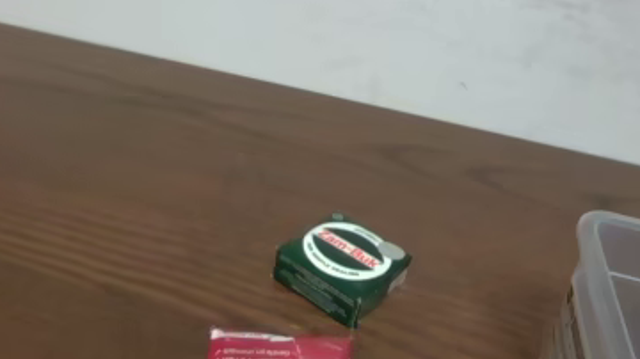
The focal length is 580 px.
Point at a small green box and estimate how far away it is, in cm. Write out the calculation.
Position in the image: (338, 265)
Endpoints: (298, 238), (384, 294)
Span in the image = √((384 - 298)² + (294 - 238)²) = 103 px
True span ≈ 6.3 cm
Distance = focal length · true span / span in the image = 580 · 6.3 / 103 = 35.5 cm
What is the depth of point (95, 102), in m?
0.528
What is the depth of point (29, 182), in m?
0.409
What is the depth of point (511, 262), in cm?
42.1
